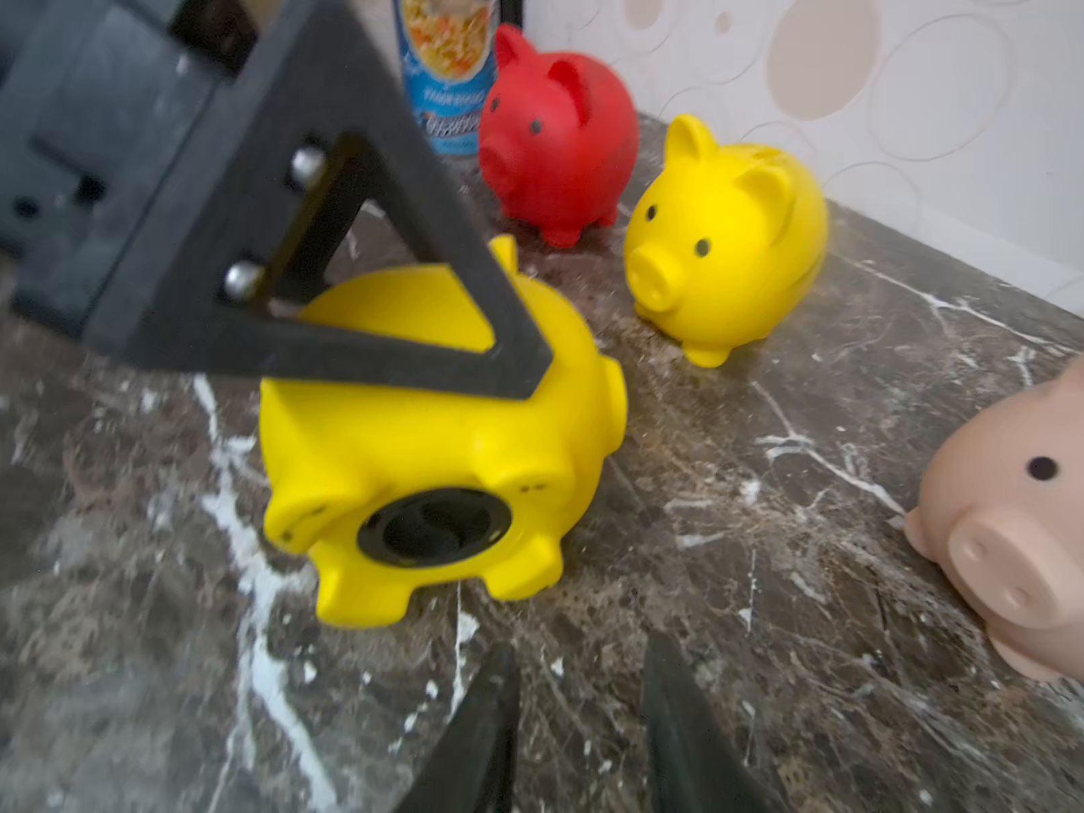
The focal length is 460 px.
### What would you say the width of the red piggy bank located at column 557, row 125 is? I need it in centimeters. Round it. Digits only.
11

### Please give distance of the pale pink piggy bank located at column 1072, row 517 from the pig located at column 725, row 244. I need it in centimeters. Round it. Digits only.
15

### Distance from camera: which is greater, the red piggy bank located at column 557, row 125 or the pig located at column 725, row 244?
red piggy bank

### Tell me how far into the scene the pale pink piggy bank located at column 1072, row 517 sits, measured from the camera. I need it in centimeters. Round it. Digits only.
14

